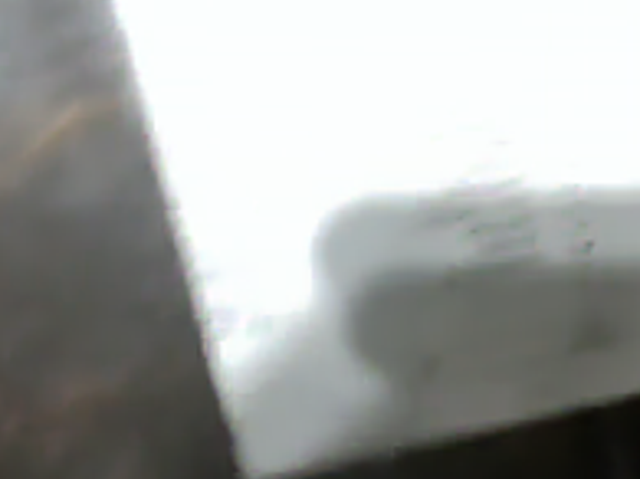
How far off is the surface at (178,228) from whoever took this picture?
The camera is 38.7 centimeters from the surface at (178,228).

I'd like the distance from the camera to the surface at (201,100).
Its depth is about 38.1 centimeters.

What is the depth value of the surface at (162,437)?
Its depth is about 39.5 centimeters.

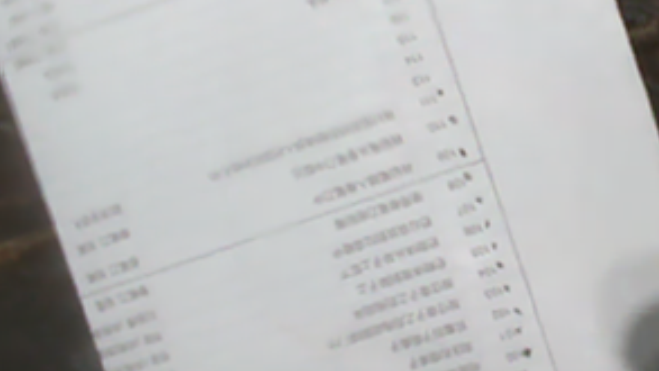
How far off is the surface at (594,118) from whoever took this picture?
The camera is 23.6 centimeters from the surface at (594,118).

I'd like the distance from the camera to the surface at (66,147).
Its depth is about 26.6 centimeters.

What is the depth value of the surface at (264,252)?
Its depth is about 25.5 centimeters.

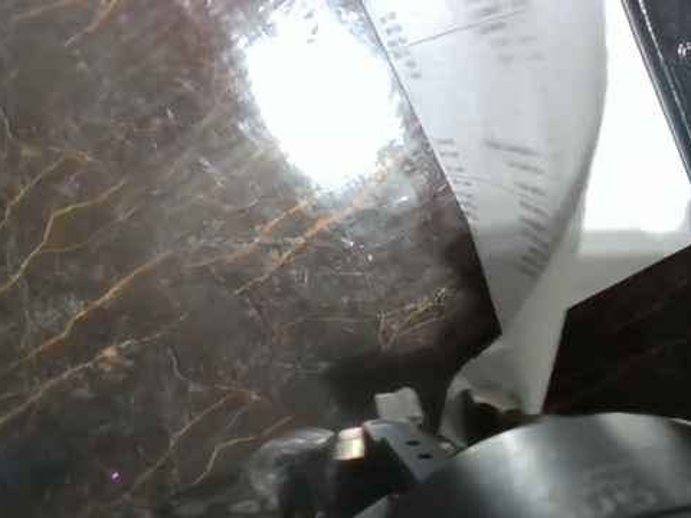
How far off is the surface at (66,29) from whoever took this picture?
The camera is 31.6 centimeters from the surface at (66,29).

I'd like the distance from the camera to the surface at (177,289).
Its depth is about 33.1 centimeters.

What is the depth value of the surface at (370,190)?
Its depth is about 31.6 centimeters.

